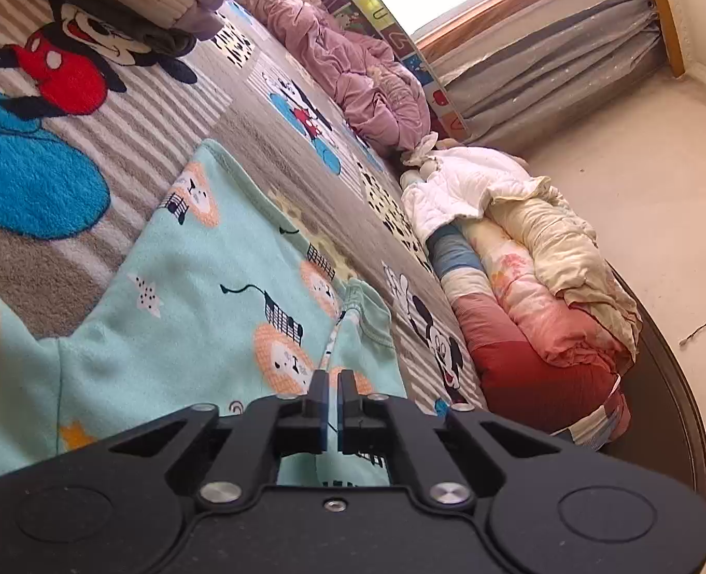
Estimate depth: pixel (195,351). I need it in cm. Pixel (195,351) sits about 16.4 cm away.
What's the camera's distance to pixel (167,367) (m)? About 0.146 m.
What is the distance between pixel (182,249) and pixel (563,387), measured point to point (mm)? It comes to 762 mm.
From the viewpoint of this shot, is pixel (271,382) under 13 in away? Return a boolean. True
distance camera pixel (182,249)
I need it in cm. 18.4 cm.
